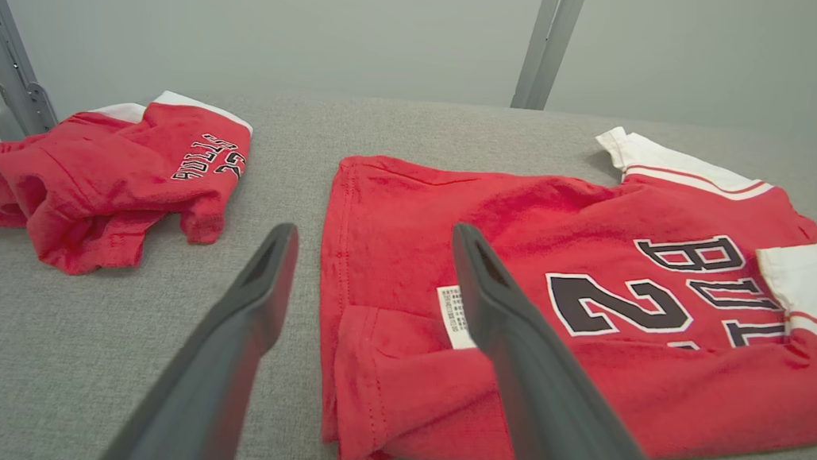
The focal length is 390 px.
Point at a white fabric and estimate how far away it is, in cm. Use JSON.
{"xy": [635, 152], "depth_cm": 33.8}
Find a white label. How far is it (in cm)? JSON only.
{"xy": [452, 317], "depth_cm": 19.2}
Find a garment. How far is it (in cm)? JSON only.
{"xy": [134, 162], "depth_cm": 25.2}
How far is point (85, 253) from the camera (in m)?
0.234
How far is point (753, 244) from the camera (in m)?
0.264
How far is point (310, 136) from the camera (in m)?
0.376
